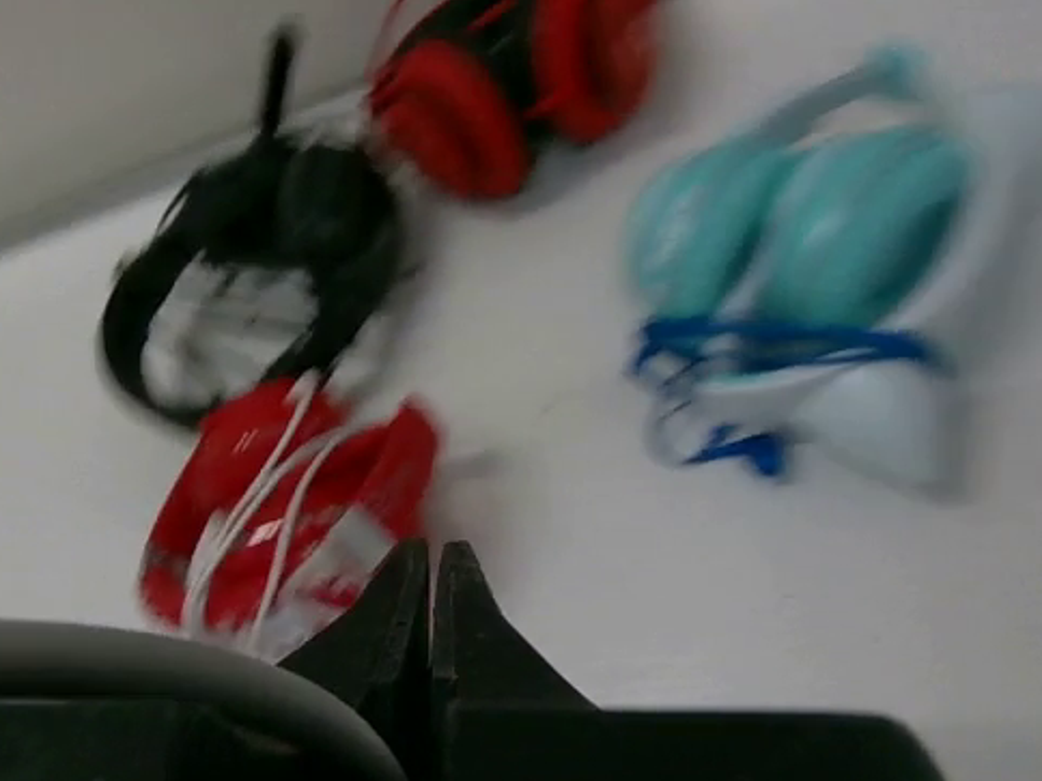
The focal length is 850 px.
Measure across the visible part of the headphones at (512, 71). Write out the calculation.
Actual size ≈ 14.6 cm
Edge pixels: (371, 71), (653, 71)
Apparent size = 653 - 371 = 282 px
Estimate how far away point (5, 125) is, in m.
0.63
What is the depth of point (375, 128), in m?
0.44
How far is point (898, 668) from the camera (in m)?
0.29
